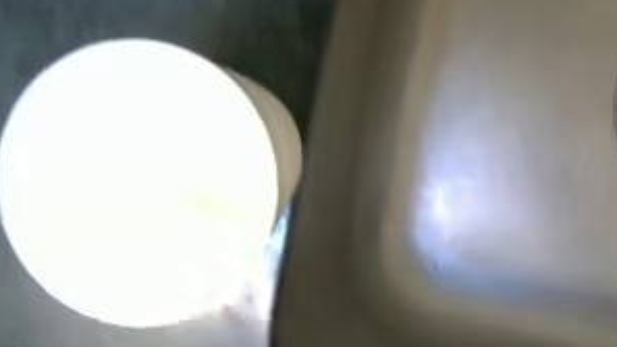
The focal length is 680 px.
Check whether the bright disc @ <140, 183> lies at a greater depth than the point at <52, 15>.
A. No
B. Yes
A.
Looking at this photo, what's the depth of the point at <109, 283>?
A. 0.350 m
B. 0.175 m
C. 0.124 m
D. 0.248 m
B.
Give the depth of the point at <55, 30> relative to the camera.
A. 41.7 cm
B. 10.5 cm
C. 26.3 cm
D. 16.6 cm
C.
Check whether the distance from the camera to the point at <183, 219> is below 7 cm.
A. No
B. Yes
A.
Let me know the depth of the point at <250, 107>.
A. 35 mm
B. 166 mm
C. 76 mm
B.
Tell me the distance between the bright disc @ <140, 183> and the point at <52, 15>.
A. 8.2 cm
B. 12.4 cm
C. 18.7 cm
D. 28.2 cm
B.
